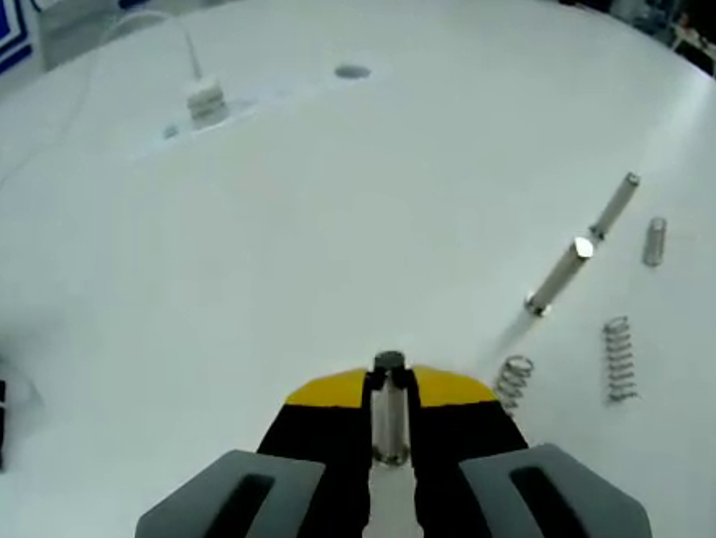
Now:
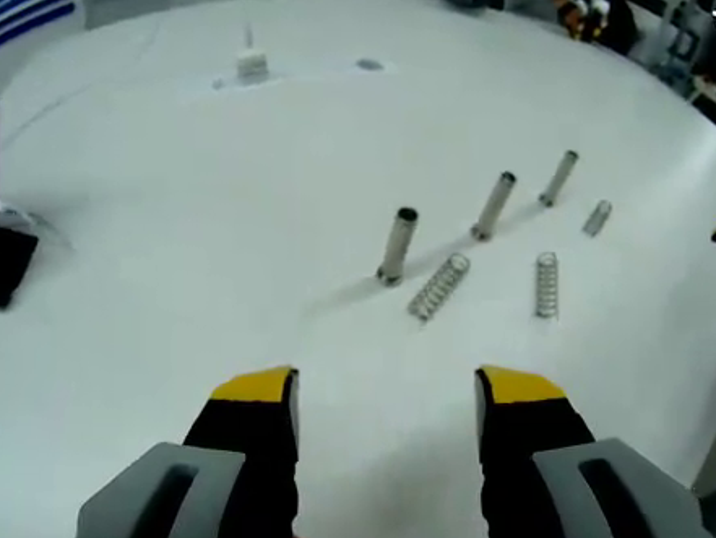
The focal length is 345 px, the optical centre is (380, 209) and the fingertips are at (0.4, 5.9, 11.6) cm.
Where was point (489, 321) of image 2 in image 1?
[560, 416]
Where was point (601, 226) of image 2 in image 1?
[661, 252]
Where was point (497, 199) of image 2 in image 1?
[560, 276]
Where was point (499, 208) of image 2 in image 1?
[561, 284]
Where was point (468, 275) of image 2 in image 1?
[529, 370]
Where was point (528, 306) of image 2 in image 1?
[600, 388]
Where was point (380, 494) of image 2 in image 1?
out of view
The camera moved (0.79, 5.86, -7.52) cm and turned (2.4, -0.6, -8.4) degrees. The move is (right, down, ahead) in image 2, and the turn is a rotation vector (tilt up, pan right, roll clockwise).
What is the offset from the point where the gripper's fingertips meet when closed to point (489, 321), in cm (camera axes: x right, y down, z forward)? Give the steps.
Same point in image 1: (560, 416)
Lens distortion: too large to triangulate
Depth by eye: about 20.3 cm
Right of the camera: about 6.9 cm
Down from the camera: about 7.0 cm
From the fingertips = (right, down, depth) - fingertips = (6.9, 7.0, 20.3) - (0.4, 5.9, 11.6) = (6.5, 1.1, 8.7) cm
Between the fingers? no
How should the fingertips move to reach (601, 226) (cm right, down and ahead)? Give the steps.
Same point in image 1: (661, 252)
Lens distortion: too large to triangulate
Depth by eye: about 27.9 cm
Right of the camera: about 20.9 cm
Down from the camera: about 1.6 cm
From the fingertips = (right, down, depth) - fingertips = (20.9, 1.6, 27.9) - (0.4, 5.9, 11.6) = (20.5, -4.3, 16.3) cm
Between the fingers? no
